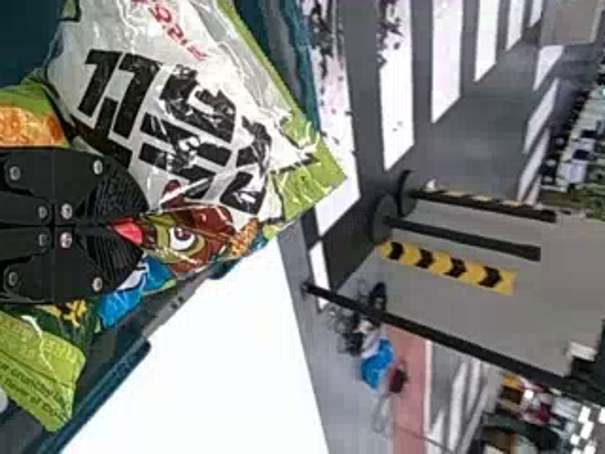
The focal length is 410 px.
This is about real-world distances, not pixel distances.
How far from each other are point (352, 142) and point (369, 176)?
1.034ft

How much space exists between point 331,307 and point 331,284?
156 mm

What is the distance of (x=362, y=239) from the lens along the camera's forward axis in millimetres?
2507

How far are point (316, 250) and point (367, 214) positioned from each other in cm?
53.7

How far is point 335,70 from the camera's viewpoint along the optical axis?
188.6cm

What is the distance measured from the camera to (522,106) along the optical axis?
5.441 m

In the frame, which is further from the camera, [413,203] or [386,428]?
[386,428]

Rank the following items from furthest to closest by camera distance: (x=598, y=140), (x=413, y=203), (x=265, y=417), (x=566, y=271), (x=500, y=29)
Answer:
(x=598, y=140)
(x=500, y=29)
(x=413, y=203)
(x=566, y=271)
(x=265, y=417)

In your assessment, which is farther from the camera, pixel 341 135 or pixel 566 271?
pixel 566 271

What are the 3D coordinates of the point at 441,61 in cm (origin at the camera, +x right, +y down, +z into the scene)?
(95.5, -114.6, 288.0)

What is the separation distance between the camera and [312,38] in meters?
1.694

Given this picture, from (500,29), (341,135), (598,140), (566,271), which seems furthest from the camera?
(598,140)

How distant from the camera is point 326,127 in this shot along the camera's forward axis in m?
1.920

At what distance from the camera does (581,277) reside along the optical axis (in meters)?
2.264

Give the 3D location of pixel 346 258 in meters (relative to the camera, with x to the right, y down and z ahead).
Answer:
(0.253, 0.180, 2.396)

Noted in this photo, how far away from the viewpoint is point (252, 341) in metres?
0.556

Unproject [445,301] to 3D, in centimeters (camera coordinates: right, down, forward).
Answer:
(88.9, 46.8, 262.7)

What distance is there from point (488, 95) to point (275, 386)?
4141mm

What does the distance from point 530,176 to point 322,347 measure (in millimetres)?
6404

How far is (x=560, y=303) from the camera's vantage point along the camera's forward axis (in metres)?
2.187

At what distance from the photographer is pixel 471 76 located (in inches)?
137.06

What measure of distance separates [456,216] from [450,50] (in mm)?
1194

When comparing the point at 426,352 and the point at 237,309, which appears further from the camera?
the point at 426,352
